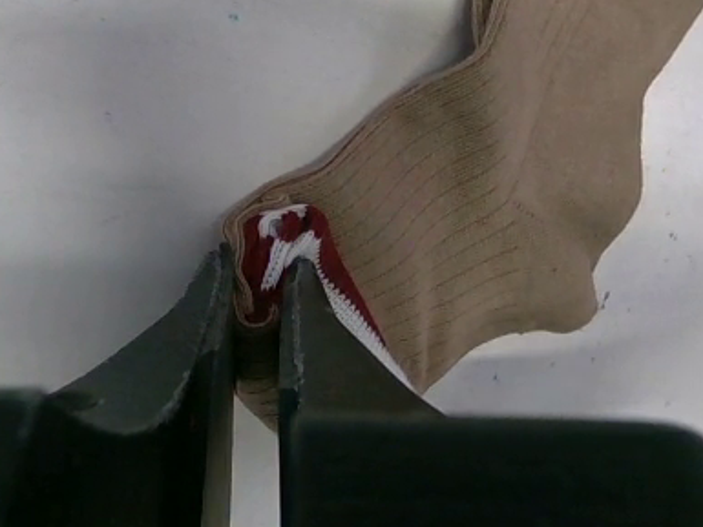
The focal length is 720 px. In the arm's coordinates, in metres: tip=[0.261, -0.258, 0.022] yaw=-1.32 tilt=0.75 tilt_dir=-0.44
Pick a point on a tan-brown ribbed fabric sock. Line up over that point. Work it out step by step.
Tan-brown ribbed fabric sock: pixel (473, 201)
Where the gripper would land: (239, 249)
Gap right in the image ~ 0.064 m
Gap up in the image ~ 0.002 m
Image right, in the arm's axes = (cos(yaw), sin(yaw)) = (cos(-1.32), sin(-1.32)) = (0.248, -0.969)
Image up, in the arm's axes = (-sin(yaw), cos(yaw)) = (0.969, 0.248)
Move = gap right * image right + gap up * image up = 0.064 * (0.248, -0.969) + 0.002 * (0.969, 0.248) = (0.018, -0.062) m
New position = tip + move = (0.261, -0.258) + (0.018, -0.062) = (0.279, -0.320) m
Length of the move = sqrt(0.018**2 + (-0.062)**2) = 0.065 m
Lined up before moving (within 0.02 m)? 0.065 >= 0.02, so no
